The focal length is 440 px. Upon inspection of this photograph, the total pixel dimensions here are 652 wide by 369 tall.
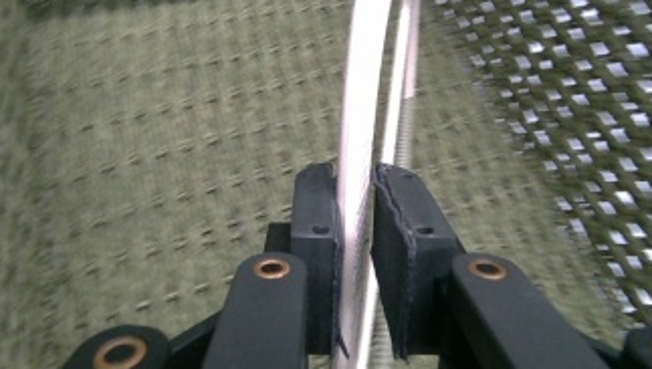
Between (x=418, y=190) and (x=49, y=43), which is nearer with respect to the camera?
(x=418, y=190)

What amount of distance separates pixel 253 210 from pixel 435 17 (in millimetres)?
182

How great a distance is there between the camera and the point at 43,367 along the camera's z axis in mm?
167

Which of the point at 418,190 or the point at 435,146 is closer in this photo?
the point at 418,190

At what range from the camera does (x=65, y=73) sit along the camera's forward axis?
229 millimetres

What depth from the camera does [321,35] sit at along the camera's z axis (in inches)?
10.57

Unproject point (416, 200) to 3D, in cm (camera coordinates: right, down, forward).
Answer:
(1.8, 0.3, 9.1)

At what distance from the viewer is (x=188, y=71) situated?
0.242 meters

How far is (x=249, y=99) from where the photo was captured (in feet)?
0.788

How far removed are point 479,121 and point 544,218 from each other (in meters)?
0.065

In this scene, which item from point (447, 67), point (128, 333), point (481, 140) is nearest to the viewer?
point (128, 333)

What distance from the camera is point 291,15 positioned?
0.890 feet

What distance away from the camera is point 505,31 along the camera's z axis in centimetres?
24.4

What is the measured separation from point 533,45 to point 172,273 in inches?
8.30

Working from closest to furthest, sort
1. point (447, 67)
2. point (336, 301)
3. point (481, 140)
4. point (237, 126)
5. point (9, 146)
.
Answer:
point (336, 301) → point (9, 146) → point (237, 126) → point (481, 140) → point (447, 67)

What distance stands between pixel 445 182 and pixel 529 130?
0.057m

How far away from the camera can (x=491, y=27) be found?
9.94 inches

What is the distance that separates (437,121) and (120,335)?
22.3 centimetres

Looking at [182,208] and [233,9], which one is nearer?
[182,208]

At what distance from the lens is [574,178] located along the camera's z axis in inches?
8.83

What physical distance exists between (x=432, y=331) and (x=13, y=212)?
165 millimetres

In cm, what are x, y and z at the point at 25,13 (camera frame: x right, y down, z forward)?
(-16.8, -9.6, 23.5)

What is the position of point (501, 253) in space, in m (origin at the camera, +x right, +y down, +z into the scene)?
(0.088, 0.034, 0.225)
